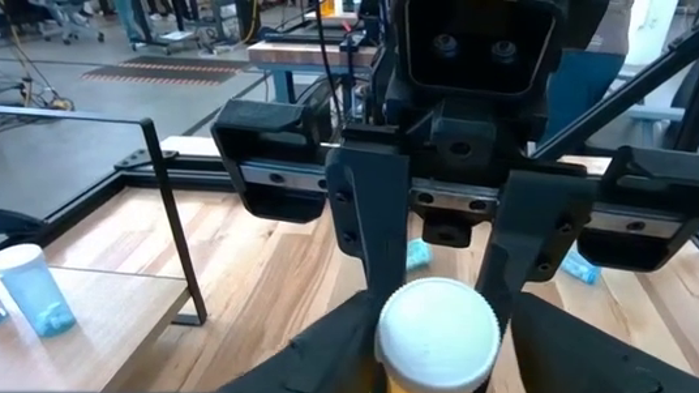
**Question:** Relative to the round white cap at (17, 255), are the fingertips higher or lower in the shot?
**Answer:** lower

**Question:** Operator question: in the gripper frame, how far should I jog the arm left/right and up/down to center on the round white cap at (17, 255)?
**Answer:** 26.2 cm left, 4.5 cm down

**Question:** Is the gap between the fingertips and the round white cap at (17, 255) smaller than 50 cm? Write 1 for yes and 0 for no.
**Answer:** 1

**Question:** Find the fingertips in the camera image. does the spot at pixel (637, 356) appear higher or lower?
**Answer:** lower

